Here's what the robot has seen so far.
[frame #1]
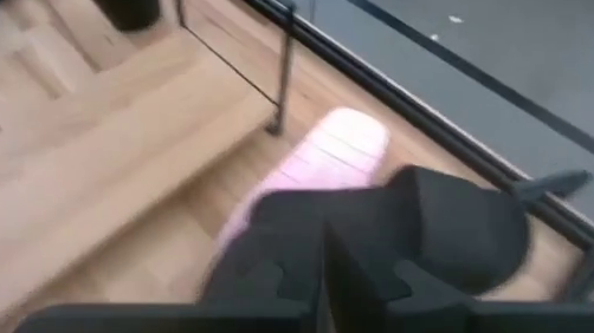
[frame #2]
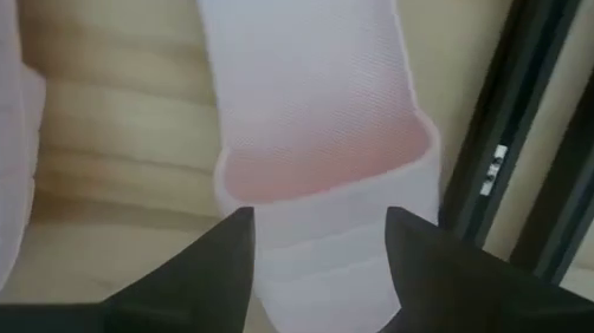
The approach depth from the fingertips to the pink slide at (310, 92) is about 8.2 centimeters.
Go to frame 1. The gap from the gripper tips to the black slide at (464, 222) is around 24.9 centimeters.
